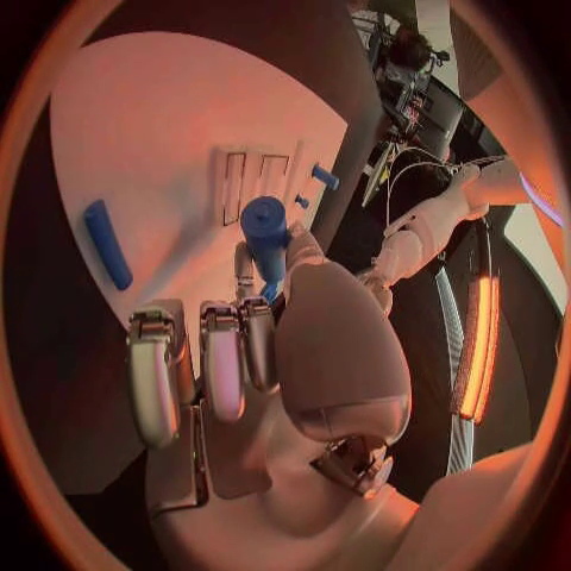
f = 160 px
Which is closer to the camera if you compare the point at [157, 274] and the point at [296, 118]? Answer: Should be the point at [157, 274].
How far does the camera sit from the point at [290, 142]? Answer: Approximately 162 mm.
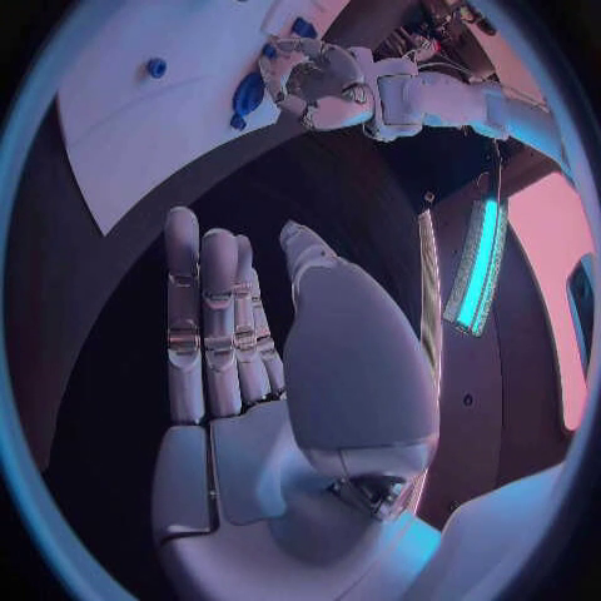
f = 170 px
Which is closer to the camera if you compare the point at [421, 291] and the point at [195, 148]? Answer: Should be the point at [195, 148].
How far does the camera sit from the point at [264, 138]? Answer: Approximately 349 mm.
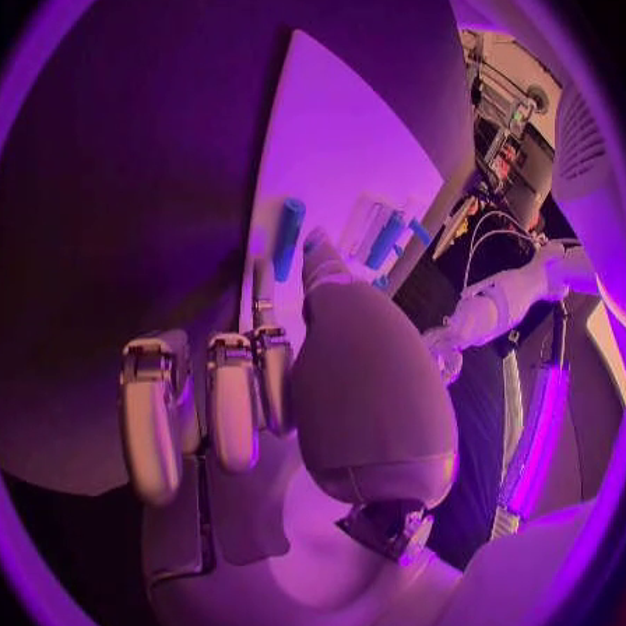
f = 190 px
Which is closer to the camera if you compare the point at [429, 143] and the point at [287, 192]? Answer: Should be the point at [287, 192].
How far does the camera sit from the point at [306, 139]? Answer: Approximately 92 mm.
